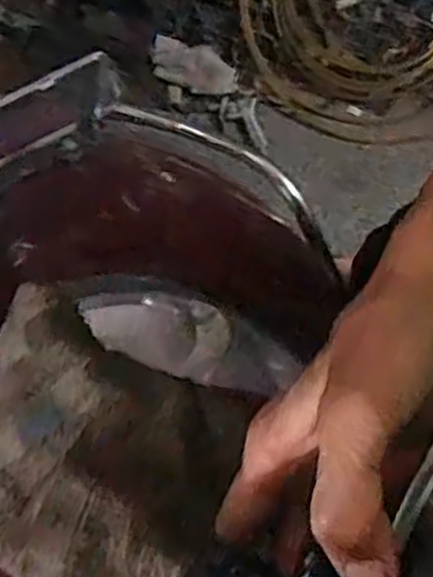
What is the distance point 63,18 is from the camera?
4.191 feet

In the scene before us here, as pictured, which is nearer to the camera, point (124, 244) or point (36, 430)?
point (36, 430)

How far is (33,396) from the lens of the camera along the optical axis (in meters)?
0.43

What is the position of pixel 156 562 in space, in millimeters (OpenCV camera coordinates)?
(-27, 124, 370)

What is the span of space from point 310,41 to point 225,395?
981 mm

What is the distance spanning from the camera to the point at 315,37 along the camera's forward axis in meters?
1.27

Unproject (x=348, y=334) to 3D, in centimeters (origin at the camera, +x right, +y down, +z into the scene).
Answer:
(4.6, 1.6, 26.2)

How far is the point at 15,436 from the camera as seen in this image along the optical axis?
16.94 inches

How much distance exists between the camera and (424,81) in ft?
4.14

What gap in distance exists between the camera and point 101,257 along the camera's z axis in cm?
76.1

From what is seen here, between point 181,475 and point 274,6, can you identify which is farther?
point 274,6

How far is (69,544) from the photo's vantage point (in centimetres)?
37.8

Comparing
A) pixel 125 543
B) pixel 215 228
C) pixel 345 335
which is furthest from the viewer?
pixel 215 228

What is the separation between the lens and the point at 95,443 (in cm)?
39.9

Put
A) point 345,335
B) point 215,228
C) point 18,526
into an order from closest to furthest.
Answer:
point 345,335, point 18,526, point 215,228

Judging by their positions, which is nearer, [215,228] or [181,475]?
[181,475]

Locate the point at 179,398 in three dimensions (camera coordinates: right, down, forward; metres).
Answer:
(-0.019, 0.057, 0.417)

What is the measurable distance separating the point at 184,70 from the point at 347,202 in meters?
0.36

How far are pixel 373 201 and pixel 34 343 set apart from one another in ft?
3.07

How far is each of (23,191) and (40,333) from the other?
358 mm

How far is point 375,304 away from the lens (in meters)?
0.27

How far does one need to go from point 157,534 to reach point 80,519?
0.04 m

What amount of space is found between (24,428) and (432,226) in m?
0.25
